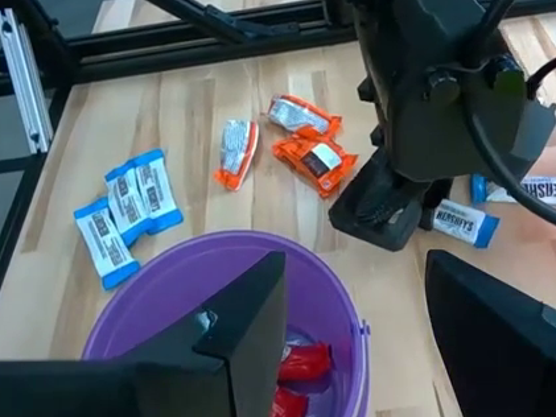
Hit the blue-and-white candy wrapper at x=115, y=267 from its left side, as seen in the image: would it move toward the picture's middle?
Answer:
Yes
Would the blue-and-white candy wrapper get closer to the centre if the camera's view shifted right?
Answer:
No
